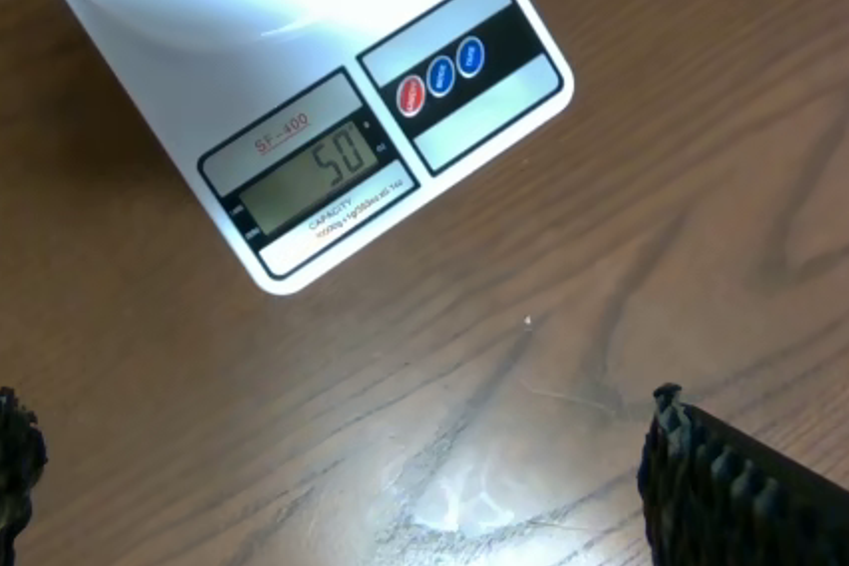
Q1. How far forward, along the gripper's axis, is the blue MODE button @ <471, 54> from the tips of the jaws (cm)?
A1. Looks like 18.6 cm.

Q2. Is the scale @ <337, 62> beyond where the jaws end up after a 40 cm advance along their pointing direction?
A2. no

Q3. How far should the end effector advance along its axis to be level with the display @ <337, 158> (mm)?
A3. That'd be 161 mm.

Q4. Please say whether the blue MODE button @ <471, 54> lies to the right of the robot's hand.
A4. yes

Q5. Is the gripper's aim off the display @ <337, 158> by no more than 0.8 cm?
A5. no

